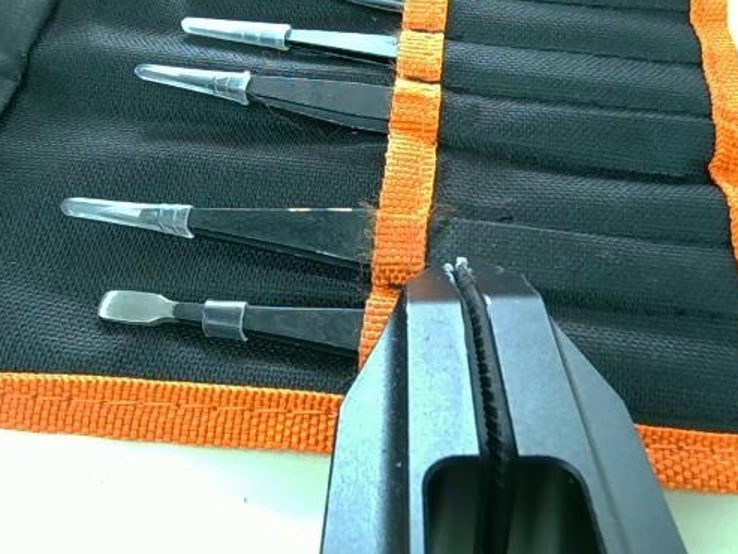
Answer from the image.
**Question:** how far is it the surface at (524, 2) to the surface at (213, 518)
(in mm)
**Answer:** about 139 mm

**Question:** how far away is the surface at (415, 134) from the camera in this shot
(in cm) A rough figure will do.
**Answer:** about 13 cm

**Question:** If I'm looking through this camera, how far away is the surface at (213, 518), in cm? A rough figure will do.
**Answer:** about 10 cm

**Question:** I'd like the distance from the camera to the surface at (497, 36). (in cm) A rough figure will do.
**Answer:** about 14 cm

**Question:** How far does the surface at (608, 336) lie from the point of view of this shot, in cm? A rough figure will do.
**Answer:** about 11 cm

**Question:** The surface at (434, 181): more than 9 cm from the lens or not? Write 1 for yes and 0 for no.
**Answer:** 1

